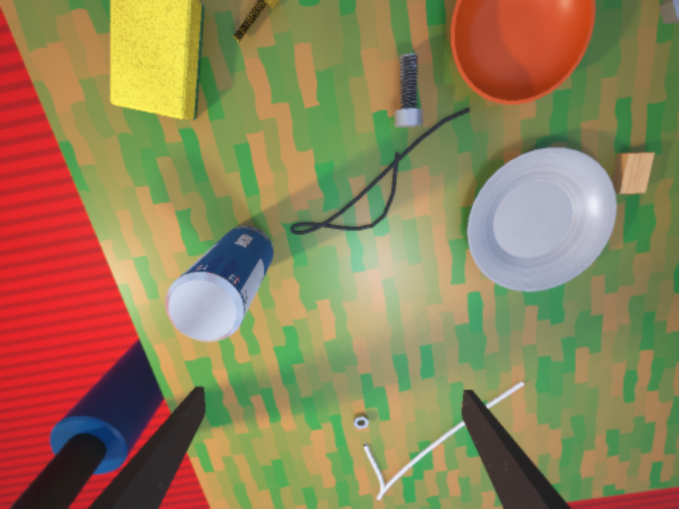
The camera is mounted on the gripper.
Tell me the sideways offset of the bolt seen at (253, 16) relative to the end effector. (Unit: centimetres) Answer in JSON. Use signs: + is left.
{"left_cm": 6.7}
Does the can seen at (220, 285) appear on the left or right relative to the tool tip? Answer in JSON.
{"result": "left"}
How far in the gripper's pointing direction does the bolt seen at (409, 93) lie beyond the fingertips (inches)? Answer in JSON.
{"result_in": 7.9}
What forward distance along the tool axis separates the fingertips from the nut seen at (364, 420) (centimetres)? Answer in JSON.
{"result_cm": 25.9}
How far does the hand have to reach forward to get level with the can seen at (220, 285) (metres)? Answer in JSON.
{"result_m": 0.100}
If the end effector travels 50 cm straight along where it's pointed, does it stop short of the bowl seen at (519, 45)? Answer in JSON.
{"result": false}
